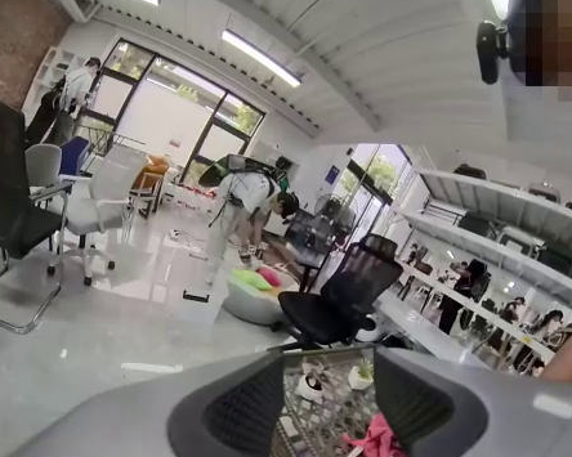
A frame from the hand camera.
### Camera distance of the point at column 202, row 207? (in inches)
The depth is 140.3 in.

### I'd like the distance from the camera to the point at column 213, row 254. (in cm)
187.0 cm, roughly.

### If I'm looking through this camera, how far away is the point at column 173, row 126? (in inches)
That's 134.6 in.

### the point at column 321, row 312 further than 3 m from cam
No.

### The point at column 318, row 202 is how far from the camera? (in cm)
473.1 cm or so.

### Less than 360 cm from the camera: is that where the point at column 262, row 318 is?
Yes.

